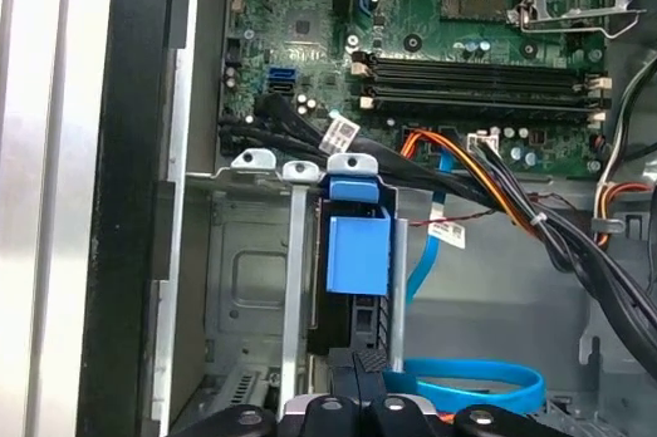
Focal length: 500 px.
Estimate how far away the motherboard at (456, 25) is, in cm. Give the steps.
Actual size ≈ 23.4 cm
Edge pixels: (228, 25), (594, 25)
Size in pixels = 594 - 228 = 366 px
Depth = focal length · actual size / size in pixels = 500 · 23.4 / 366 = 32.0 cm
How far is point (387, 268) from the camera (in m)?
0.171
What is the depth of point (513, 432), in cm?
10.5
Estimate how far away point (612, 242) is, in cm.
28.5
